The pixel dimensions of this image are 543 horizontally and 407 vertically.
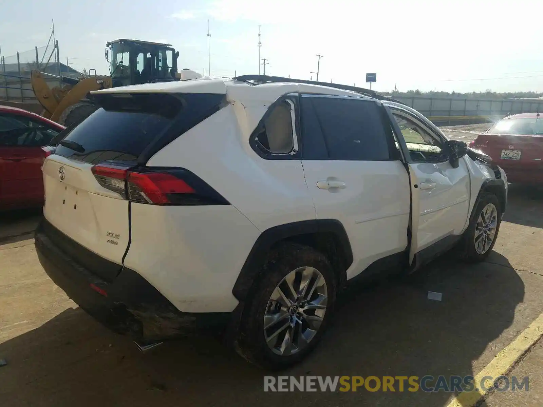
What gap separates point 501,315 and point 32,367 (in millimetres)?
3593

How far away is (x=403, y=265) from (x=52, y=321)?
9.31 feet

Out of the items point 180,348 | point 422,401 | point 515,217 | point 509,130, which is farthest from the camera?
point 509,130

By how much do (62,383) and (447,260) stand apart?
404 cm

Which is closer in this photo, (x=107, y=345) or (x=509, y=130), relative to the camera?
(x=107, y=345)

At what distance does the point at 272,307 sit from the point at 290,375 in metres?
0.52

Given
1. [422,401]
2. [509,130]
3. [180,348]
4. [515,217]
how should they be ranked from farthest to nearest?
[509,130]
[515,217]
[180,348]
[422,401]

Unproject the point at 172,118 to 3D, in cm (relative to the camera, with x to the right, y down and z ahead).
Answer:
(-54, -46, 233)

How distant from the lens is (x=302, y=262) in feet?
8.69

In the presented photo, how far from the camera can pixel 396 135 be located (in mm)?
3461

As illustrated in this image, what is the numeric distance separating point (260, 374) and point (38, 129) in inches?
193

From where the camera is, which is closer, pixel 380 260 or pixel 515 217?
pixel 380 260

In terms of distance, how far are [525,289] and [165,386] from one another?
345 cm

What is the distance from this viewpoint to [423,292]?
4035 mm

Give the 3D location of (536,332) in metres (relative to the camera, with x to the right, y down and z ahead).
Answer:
(2.06, 1.01, 3.31)

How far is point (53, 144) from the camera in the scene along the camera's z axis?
330 cm

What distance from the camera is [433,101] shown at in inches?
1683

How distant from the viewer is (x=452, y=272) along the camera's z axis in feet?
14.9

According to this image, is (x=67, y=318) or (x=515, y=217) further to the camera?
(x=515, y=217)

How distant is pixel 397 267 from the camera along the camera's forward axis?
3.49 metres

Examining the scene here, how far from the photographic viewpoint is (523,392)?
2.64 m

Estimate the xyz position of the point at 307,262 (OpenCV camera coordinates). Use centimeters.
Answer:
(23, 37, 268)

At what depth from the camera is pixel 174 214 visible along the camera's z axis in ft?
6.98
